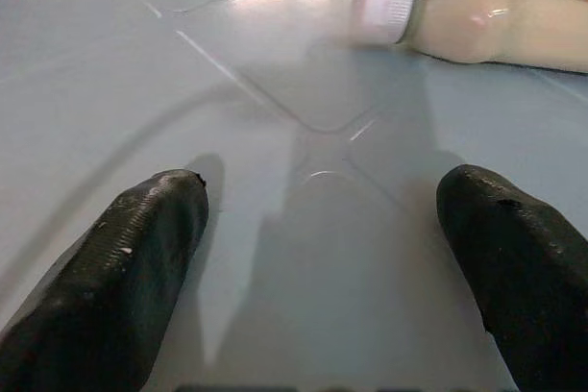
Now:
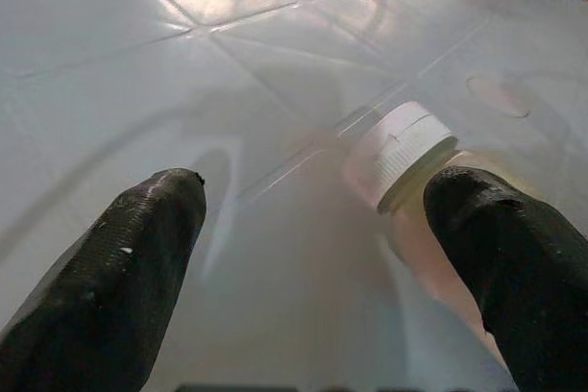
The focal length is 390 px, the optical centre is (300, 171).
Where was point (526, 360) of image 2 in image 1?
on the gripper
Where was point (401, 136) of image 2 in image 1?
moved
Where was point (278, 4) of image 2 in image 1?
out of view
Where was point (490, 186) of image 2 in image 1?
on the gripper
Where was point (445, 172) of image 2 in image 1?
on the gripper
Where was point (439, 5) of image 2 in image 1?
out of view
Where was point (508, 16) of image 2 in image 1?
out of view
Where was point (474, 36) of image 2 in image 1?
out of view
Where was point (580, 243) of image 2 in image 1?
on the gripper
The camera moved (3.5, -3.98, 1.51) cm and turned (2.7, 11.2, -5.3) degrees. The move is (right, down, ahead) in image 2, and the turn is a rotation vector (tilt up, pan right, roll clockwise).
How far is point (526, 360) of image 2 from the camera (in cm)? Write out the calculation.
Match in image 1: it moves with the camera, so can't triangulate
Estimated depth ~ 7.0 cm
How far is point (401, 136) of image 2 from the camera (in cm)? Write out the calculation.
Match in image 1: it moved, so can't triangulate
Estimated depth ~ 12.6 cm
